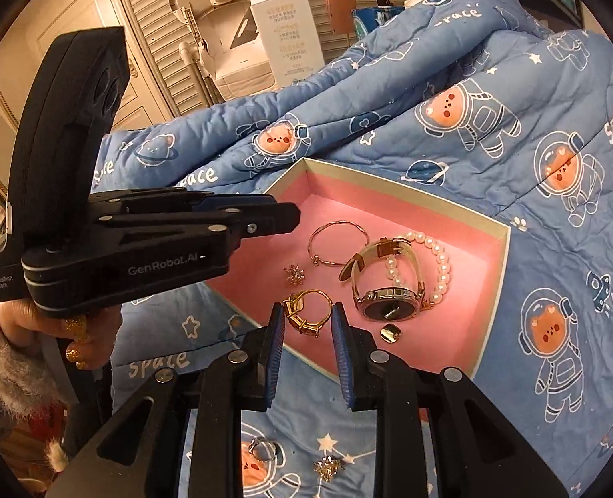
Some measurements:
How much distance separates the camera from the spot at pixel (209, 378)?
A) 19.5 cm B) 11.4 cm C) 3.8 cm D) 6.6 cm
D
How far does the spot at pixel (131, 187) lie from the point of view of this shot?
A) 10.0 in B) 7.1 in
A
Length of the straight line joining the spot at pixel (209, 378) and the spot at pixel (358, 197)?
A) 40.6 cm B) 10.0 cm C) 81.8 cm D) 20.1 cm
D
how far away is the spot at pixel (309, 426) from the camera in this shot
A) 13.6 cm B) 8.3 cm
A
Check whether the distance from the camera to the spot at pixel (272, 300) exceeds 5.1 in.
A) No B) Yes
B
